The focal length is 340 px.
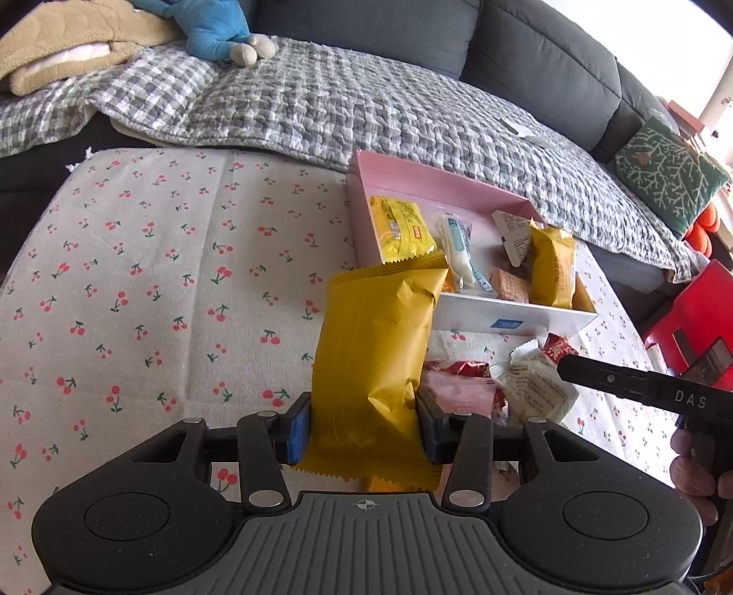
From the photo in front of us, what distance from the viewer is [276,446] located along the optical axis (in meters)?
0.093

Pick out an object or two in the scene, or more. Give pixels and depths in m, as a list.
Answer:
- yellow snack packet [375,348]: 0.134 m

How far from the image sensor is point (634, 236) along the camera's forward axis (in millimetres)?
566

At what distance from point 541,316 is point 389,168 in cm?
22.5

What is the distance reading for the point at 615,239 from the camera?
1.728ft

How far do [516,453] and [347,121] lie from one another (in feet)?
1.341

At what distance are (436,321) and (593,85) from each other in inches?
44.00

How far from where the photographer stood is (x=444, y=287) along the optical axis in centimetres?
28.4

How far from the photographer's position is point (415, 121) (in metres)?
0.409

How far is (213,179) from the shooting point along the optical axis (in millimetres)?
314

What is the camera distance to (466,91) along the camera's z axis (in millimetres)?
652

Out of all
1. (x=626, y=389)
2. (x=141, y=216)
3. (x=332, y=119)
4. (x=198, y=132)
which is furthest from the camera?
(x=332, y=119)

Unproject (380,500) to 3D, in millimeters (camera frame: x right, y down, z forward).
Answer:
(3, 36, 61)

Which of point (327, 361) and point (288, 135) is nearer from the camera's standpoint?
point (327, 361)

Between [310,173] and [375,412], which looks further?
[310,173]

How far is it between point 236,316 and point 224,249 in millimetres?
69

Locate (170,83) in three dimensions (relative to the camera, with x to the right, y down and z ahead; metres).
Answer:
(-0.267, -0.316, 0.326)

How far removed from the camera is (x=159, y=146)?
0.321 m
